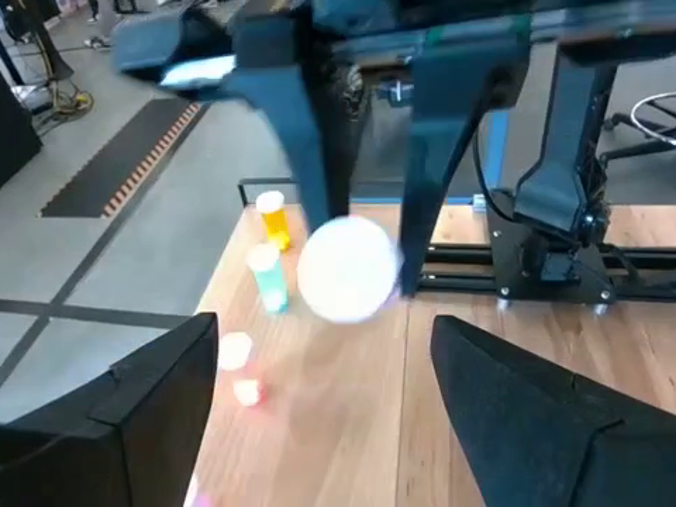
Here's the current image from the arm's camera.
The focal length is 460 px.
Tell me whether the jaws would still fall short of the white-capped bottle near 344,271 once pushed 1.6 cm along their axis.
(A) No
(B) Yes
(B) Yes
